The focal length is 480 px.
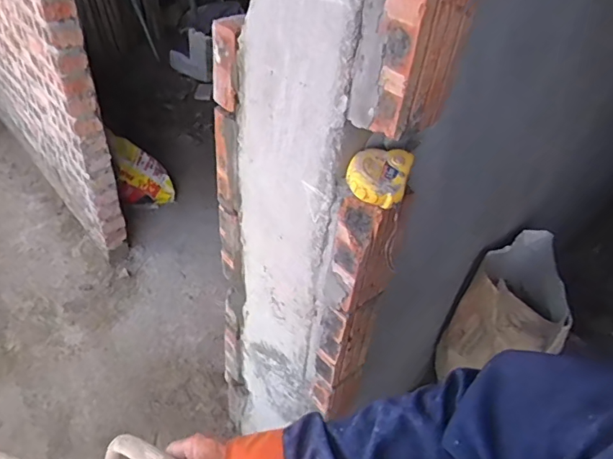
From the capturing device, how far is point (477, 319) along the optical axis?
1.233 m

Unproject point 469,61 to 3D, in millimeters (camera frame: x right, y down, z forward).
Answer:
(491, -509, 1480)

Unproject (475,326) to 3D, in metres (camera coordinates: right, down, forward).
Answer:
(0.430, 0.249, 1.246)

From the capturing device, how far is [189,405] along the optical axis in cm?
154.9

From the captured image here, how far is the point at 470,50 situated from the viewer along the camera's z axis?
1419mm

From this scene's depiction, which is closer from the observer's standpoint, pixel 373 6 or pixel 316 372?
pixel 373 6

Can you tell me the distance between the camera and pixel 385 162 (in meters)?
0.626

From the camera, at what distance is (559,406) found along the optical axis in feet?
1.126

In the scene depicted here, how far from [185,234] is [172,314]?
418 millimetres

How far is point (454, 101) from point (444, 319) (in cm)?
76.0

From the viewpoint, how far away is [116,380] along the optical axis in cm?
155.6

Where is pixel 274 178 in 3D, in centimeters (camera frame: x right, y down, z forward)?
(-5.0, -8.1, 75.7)

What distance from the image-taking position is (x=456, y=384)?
46.4 cm

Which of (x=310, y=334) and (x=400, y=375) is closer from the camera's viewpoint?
(x=310, y=334)

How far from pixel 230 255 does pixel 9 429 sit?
102.1cm

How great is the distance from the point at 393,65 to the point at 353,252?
26.7cm

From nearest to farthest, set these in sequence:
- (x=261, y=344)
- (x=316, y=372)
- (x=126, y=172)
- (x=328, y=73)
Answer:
(x=328, y=73), (x=316, y=372), (x=261, y=344), (x=126, y=172)

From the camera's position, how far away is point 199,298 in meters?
1.856

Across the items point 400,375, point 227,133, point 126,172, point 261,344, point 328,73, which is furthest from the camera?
point 126,172

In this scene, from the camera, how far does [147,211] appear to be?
223.3cm

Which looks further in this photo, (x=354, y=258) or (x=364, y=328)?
(x=364, y=328)

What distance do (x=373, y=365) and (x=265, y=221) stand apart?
74.3 cm

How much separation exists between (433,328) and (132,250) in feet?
4.202
